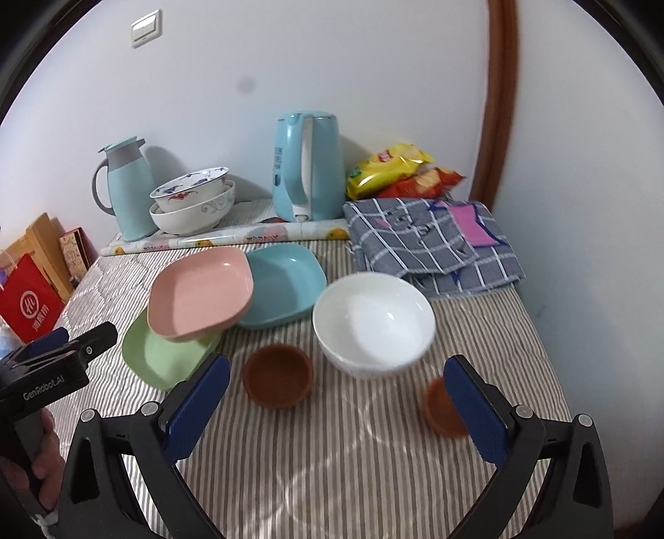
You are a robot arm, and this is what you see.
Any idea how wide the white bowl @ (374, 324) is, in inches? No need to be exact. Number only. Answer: 5
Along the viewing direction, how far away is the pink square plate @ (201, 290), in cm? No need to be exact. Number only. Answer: 31
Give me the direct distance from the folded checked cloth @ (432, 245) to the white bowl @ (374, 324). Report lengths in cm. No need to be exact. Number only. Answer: 17
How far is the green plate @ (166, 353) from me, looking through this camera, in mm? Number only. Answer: 273
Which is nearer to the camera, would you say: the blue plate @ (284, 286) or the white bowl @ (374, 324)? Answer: white bowl
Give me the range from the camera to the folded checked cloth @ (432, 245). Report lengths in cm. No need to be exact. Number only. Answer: 37
